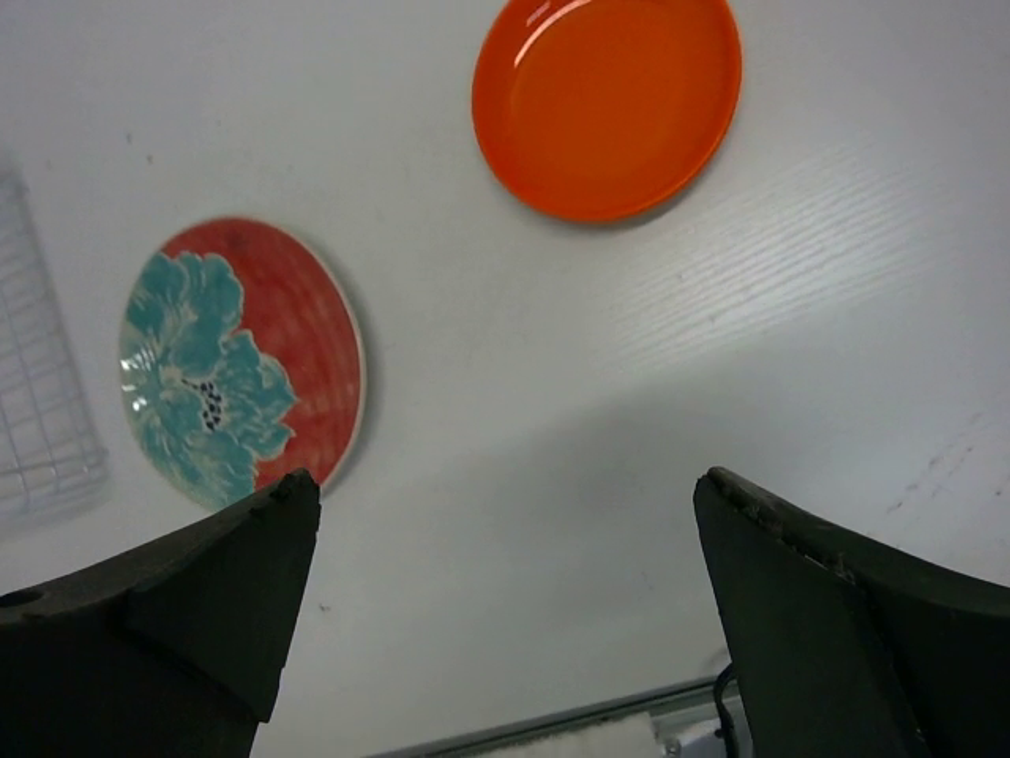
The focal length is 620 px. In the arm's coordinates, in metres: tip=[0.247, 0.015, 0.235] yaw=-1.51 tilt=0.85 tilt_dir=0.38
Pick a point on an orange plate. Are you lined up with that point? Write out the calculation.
Orange plate: pixel (605, 98)
Where the gripper would land if lowered vertically: (640, 403)
Error right in the picture ≈ -0.017 m
Error up in the picture ≈ 0.176 m
Picture right, in the arm's axes = (cos(yaw), sin(yaw)) = (cos(-1.51), sin(-1.51)) = (0.061, -0.998)
Picture up, in the arm's axes = (-sin(yaw), cos(yaw)) = (0.998, 0.061)
Move = error right × picture right + error up × picture up = -0.017 × (0.061, -0.998) + 0.176 × (0.998, 0.061) = (0.175, 0.028) m
Goal = tip + move = (0.247, 0.015) + (0.175, 0.028) = (0.422, 0.043) m
Distance to move = √(0.175² + 0.028²) = 0.177 m
Lined up (within 0.02 m)? 0.177 ≥ 0.02, so no
